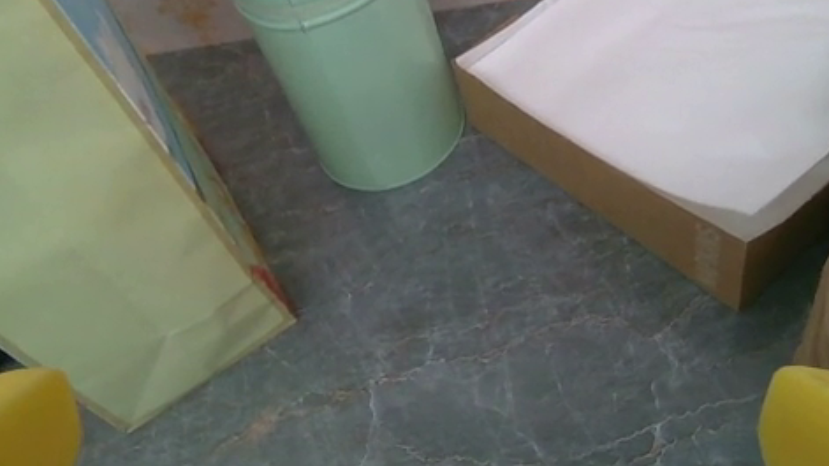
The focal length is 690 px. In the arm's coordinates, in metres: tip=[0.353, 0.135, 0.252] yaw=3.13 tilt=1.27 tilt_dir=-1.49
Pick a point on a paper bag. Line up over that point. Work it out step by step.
Paper bag: pixel (39, 164)
Going straight down, the gripper lands: below the picture
Gap right in the picture ≈ -0.172 m
Gap up in the picture ≈ 0.143 m
Picture right, in the arm's axes = (cos(yaw), sin(yaw)) = (cos(3.13), sin(3.13)) = (-1.000, 0.012)
Picture up, in the arm's axes = (-sin(yaw), cos(yaw)) = (-0.012, -1.000)
Move = gap right · picture right + gap up · picture up = -0.172 · (-1.000, 0.012) + 0.143 · (-0.012, -1.000) = (0.170, -0.145) m
New position = tip + move = (0.353, 0.135) + (0.170, -0.145) = (0.523, -0.010) m
Length of the move = √(0.170² + (-0.145)²) = 0.223 m
Lined up before the move (within 0.02 m)? 0.223 ≥ 0.02, so no
